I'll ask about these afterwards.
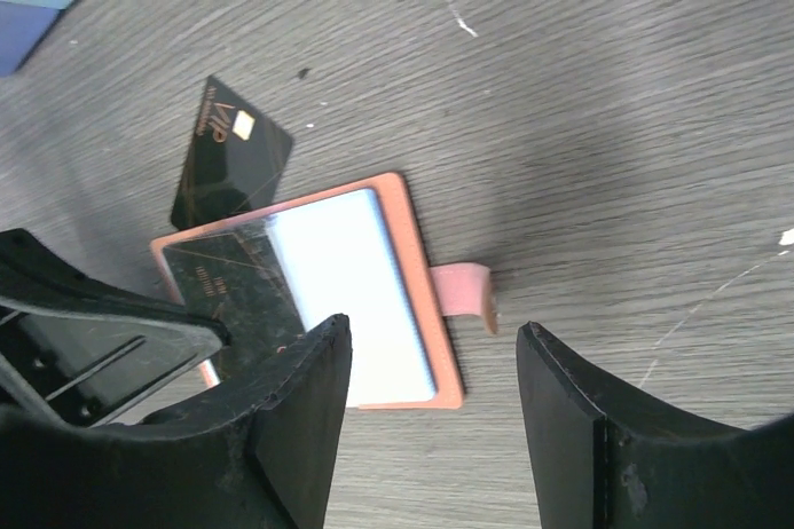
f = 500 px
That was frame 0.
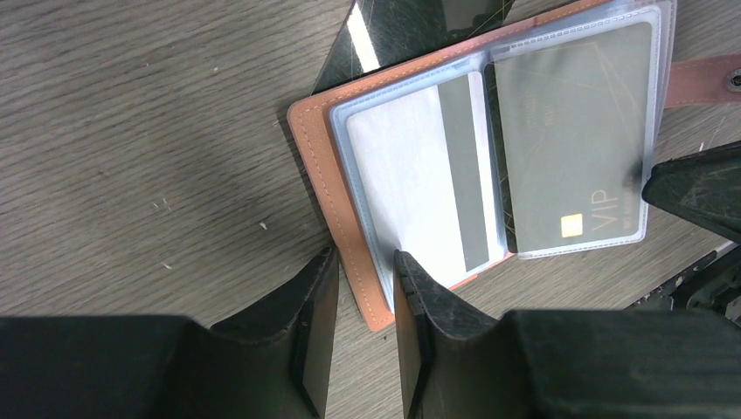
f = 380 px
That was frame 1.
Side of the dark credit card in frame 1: right.
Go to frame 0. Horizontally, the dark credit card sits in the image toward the left.
